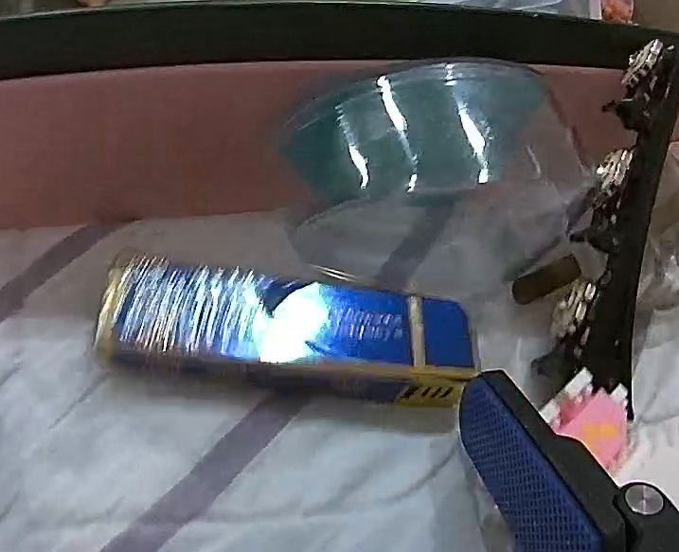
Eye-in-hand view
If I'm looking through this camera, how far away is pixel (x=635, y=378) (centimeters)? 14.1 centimeters
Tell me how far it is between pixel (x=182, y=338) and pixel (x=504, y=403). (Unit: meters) 0.062 meters
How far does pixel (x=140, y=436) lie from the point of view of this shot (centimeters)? 10.7 centimeters
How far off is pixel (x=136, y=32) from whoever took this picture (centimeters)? 9.4 centimeters
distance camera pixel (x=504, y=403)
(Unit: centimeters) 10.3 centimeters
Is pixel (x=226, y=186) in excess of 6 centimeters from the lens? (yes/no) Yes
